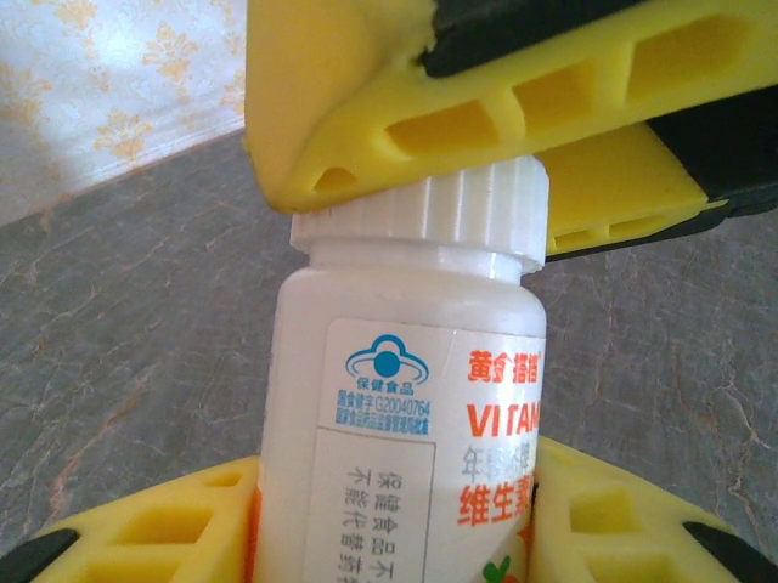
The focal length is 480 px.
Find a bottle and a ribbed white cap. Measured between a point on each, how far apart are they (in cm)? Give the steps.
Bottle: at (404, 406), depth ≈ 6.4 cm
Ribbed white cap: at (490, 207), depth ≈ 6.7 cm
Offset in the image plane ≈ 3.0 cm
Depth offset = 6.7 − 6.4 = 0.3 cm
Total distance = √(offset in the image plane² + depth offset²) = √(3.0² + 0.3²) = 3.0 cm
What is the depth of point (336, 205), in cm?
6.9
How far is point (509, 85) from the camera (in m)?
0.044
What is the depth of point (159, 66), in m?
0.469
